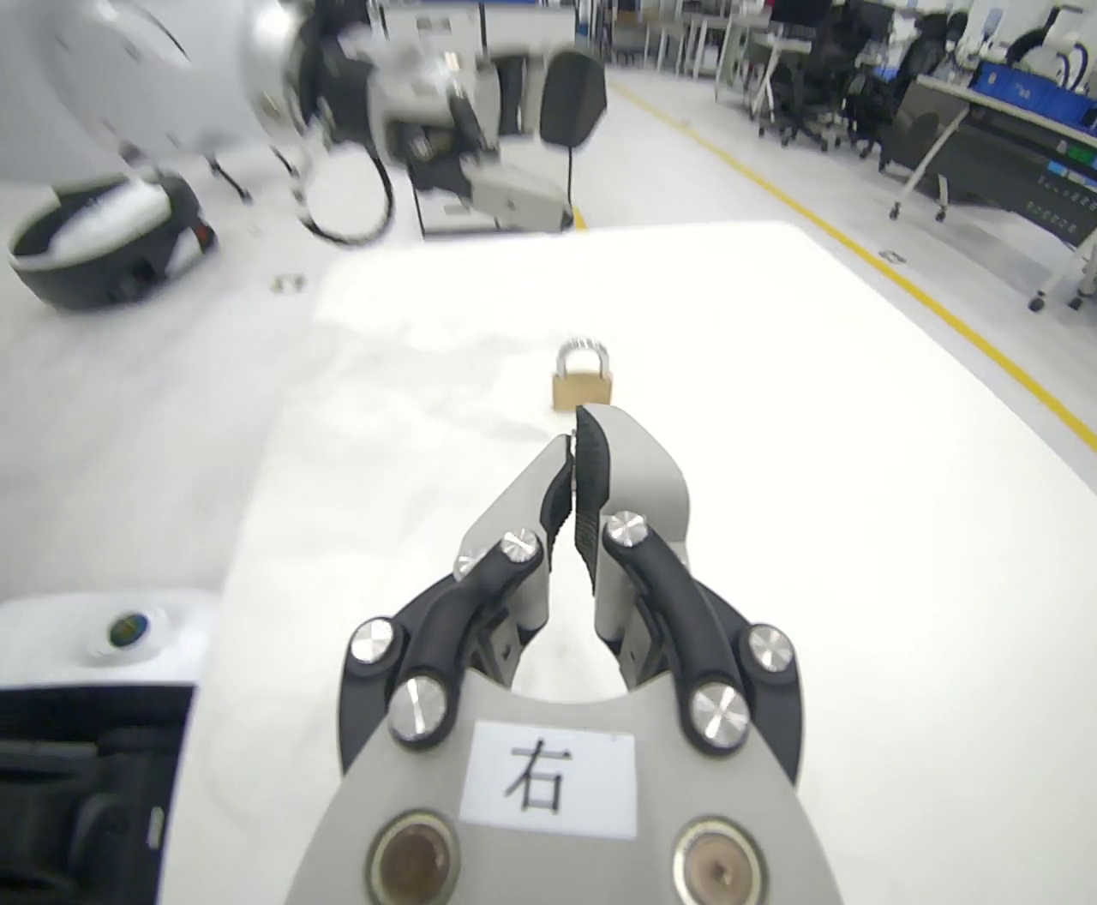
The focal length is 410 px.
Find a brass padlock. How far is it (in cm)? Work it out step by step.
Position in the image: (572, 387)
Endpoints: (554, 374), (611, 374)
Apparent size = 611 - 554 = 57 px
Physical size: about 4.0 cm
Depth = focal length * physical size / apparent size = 410 * 4.0 / 57 = 28.8 cm
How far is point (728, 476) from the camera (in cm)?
27.5
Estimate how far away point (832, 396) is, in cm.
32.4
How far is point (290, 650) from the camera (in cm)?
20.2
